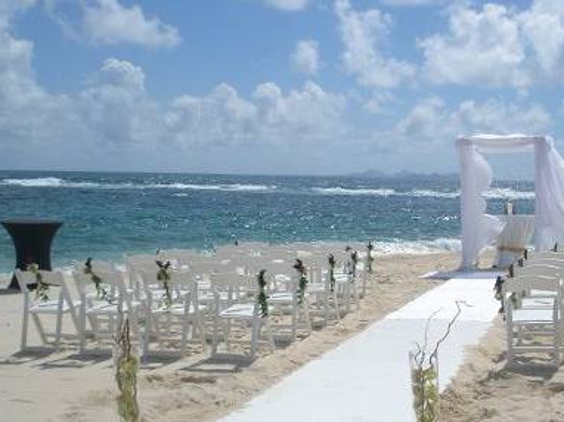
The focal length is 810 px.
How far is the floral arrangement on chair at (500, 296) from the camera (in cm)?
811.7
